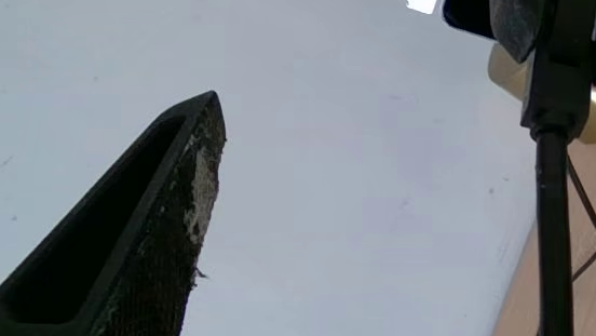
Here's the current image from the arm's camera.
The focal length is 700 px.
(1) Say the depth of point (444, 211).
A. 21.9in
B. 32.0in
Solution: A
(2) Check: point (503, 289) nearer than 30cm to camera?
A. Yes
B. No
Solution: B
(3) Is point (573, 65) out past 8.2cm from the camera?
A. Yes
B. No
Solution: A
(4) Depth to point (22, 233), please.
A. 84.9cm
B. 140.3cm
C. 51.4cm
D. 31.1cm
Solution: C
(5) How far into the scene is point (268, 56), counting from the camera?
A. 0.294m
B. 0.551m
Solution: B
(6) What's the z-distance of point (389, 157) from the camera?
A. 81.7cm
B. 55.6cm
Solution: B
